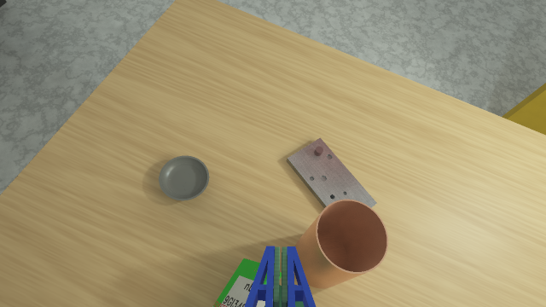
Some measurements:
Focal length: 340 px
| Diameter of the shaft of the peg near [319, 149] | 0.5 inches |
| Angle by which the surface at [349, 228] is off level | 90 deg |
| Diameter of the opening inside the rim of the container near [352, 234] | 3.3 inches |
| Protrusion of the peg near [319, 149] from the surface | 0.5 inches |
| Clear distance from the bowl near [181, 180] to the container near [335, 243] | 6.5 inches |
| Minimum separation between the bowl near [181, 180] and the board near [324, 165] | 5.3 inches |
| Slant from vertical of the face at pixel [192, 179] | 90 deg |
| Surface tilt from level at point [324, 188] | 0 deg |
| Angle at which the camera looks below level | 61 deg |
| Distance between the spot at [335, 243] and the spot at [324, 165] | 5.3 inches |
